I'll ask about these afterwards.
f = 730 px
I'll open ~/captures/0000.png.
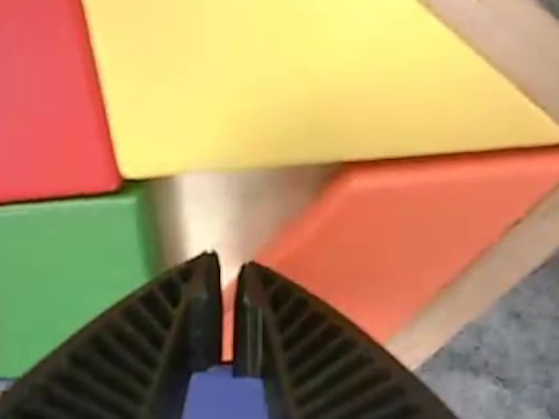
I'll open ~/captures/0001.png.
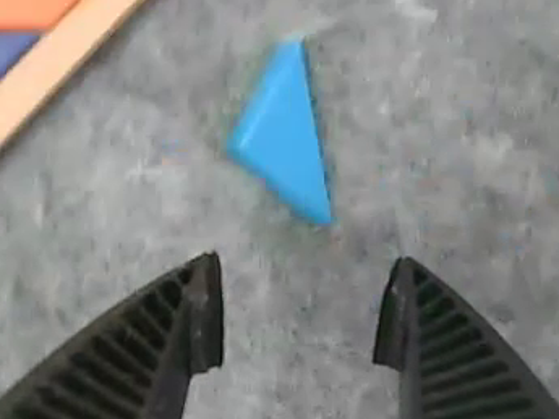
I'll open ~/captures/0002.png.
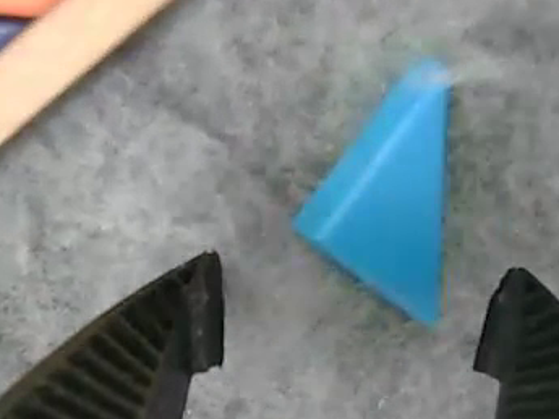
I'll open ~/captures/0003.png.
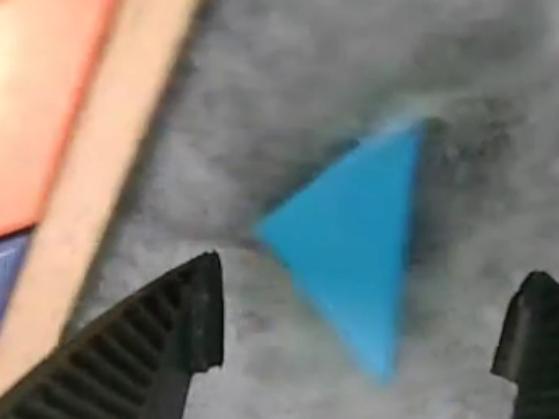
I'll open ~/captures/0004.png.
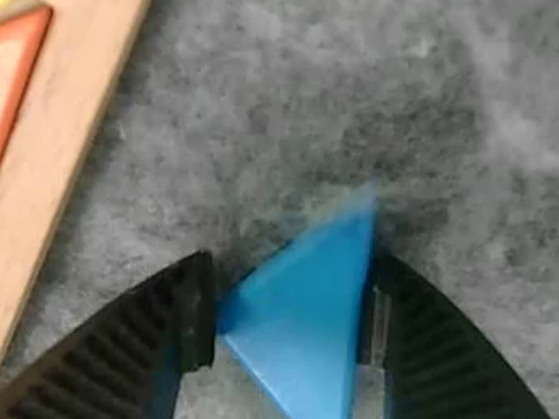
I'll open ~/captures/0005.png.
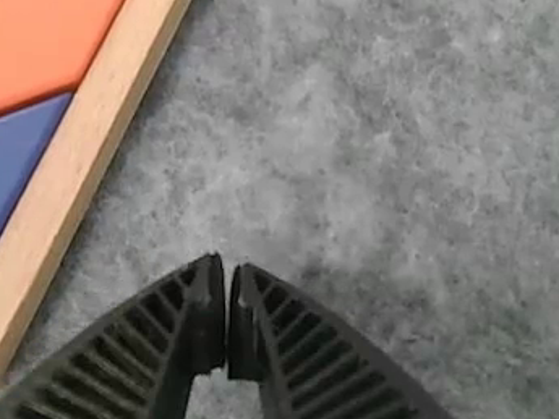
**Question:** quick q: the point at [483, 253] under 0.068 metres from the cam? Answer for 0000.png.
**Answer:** no

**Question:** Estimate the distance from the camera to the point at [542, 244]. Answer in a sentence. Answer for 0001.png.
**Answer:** It's about 0.210 metres away.

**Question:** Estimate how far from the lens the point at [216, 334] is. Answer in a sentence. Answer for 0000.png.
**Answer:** It's 0.120 metres away.

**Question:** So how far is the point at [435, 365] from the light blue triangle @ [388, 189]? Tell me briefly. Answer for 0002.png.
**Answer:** Best guess: 0.045 metres.

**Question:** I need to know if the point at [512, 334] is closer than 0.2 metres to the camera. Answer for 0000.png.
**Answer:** yes

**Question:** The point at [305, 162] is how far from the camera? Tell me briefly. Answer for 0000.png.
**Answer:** About 0.115 metres.

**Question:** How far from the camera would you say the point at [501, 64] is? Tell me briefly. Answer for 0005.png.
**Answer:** About 0.153 metres from the camera.

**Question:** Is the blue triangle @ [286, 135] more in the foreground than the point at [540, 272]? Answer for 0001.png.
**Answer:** yes

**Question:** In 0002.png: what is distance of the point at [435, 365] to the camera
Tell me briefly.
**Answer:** Somewhere near 0.144 metres.

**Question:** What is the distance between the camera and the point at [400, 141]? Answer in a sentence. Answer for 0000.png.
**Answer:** The point at [400, 141] sits about 0.112 metres away.

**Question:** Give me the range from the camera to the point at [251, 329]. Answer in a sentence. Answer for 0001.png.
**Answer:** The point at [251, 329] sits about 0.196 metres away.

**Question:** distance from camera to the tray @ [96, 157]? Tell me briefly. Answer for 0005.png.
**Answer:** Roughly 0.141 metres from the viewpoint.

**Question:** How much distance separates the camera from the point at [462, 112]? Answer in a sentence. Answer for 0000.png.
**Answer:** It's roughly 0.110 metres from the lens.

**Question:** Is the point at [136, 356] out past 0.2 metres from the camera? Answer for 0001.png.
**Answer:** no

